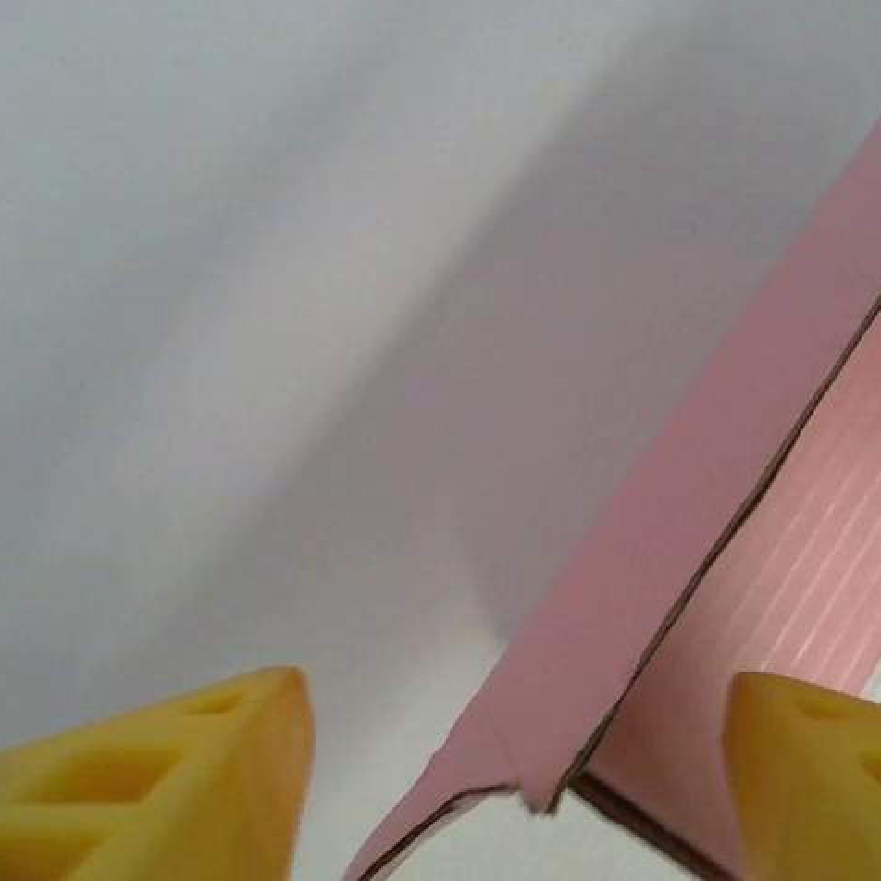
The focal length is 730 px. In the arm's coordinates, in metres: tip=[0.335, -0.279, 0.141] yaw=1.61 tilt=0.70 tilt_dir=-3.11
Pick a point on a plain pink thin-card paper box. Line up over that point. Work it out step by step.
Plain pink thin-card paper box: at (759, 543)
Going straight down, the gripper lands at: (527, 654)
Error right in the image ≈ 0.038 m
Error up in the image ≈ 0.024 m
Image right, in the arm's axes = (cos(yaw), sin(yaw)) = (cos(1.61), sin(1.61)) = (-0.039, 0.999)
Image up, in the arm's axes = (-sin(yaw), cos(yaw)) = (-0.999, -0.039)
Move = error right * image right + error up * image up = 0.038 * (-0.039, 0.999) + 0.024 * (-0.999, -0.039) = (-0.025, 0.037) m
Goal = tip + move = (0.335, -0.279) + (-0.025, 0.037) = (0.310, -0.242) m
Length of the move = sqrt((-0.025)^2 + 0.037^2) = 0.045 m
Already lined up (within 0.02 m)? 0.045 >= 0.02, so no
